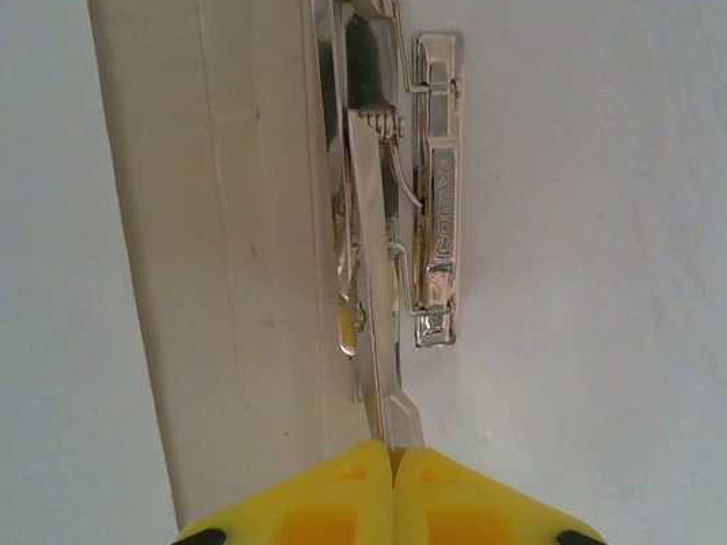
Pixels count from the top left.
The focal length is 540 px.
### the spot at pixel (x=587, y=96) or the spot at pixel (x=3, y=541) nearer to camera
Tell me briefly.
The spot at pixel (x=587, y=96), by the look of it.

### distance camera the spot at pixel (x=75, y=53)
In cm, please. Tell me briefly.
10.6 centimetres or so.

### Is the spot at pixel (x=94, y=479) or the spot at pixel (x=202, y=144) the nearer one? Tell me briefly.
Looks like the spot at pixel (x=202, y=144).

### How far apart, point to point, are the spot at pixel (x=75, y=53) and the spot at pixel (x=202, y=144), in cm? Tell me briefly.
Around 2.9 centimetres.

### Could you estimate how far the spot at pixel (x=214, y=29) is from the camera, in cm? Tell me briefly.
Roughly 10.3 centimetres.

